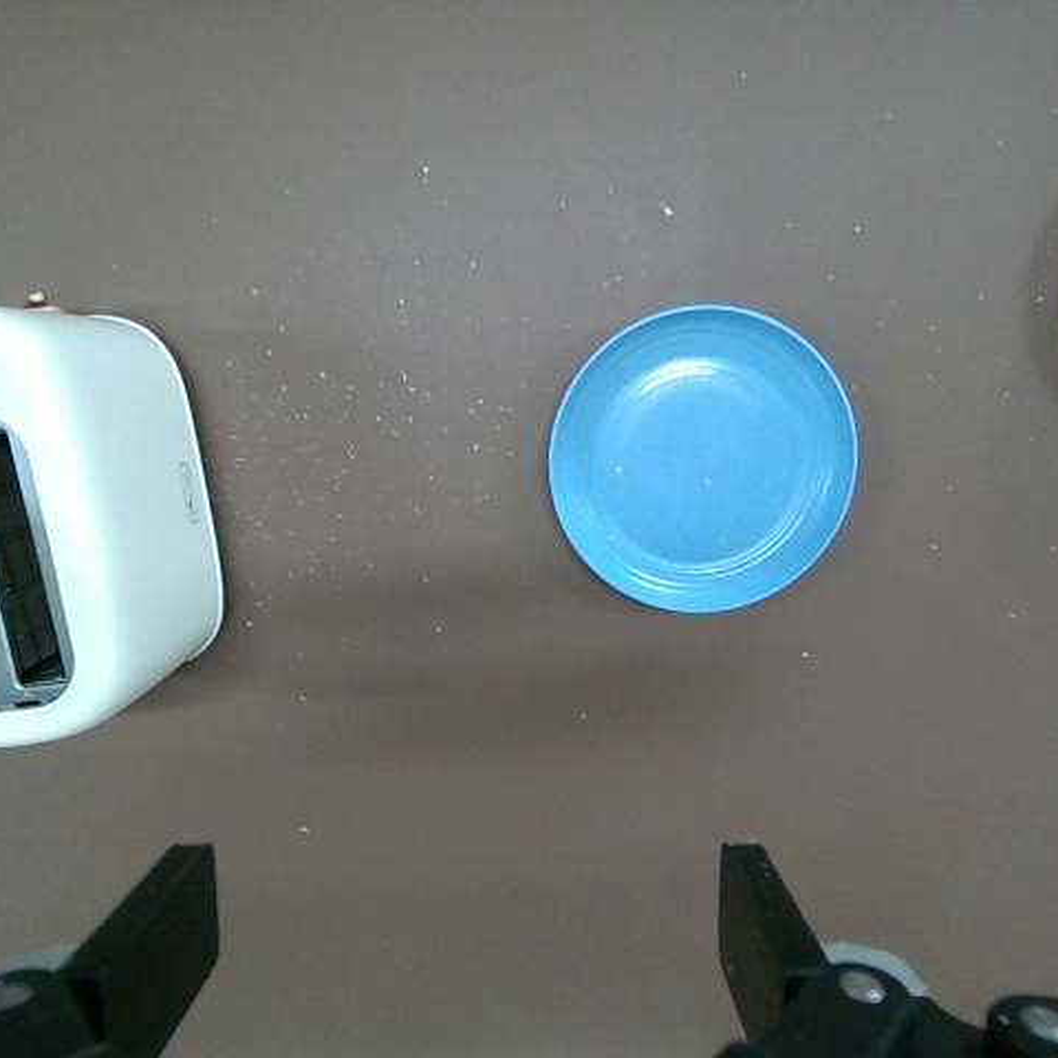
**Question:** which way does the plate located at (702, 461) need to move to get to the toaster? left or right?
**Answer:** left

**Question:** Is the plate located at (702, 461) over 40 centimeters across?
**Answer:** No.

